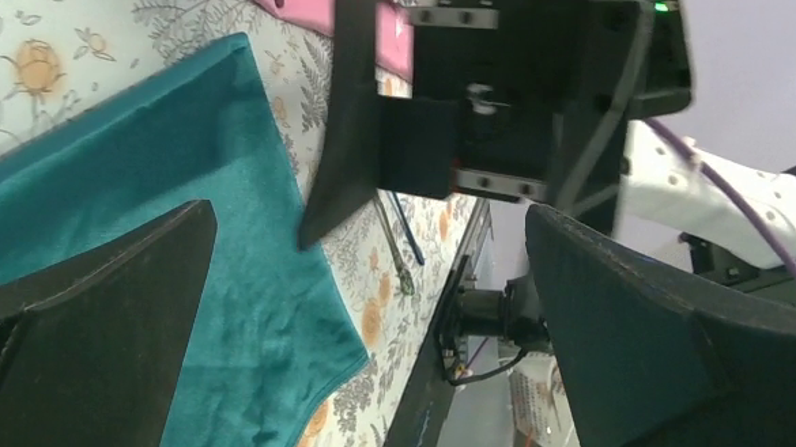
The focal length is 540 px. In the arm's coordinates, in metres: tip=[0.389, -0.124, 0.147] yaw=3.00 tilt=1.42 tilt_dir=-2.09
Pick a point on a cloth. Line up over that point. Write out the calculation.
Cloth: pixel (191, 133)
Where the gripper would land: (63, 232)
Error right in the picture ~ 0.058 m
Error up in the picture ~ 0.056 m
Picture right, in the arm's axes = (cos(yaw), sin(yaw)) = (cos(3.00), sin(3.00)) = (-0.990, 0.141)
Picture up, in the arm's axes = (-sin(yaw), cos(yaw)) = (-0.141, -0.990)
Move = error right * picture right + error up * picture up = 0.058 * (-0.990, 0.141) + 0.056 * (-0.141, -0.990) = (-0.065, -0.047) m
New position = tip + move = (0.389, -0.124) + (-0.065, -0.047) = (0.324, -0.171) m
Distance to move = sqrt((-0.065)**2 + (-0.047)**2) = 0.080 m
Lined up already (within 0.02 m)? 0.080 >= 0.02, so no
